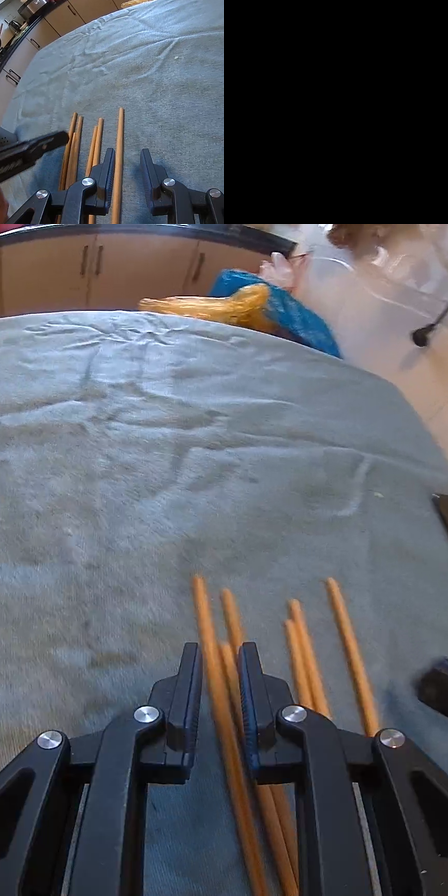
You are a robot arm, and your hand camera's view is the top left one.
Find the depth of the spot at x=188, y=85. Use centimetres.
around 16.0 cm
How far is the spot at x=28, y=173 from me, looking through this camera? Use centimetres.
around 22.6 cm
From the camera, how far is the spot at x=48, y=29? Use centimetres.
around 131.9 cm
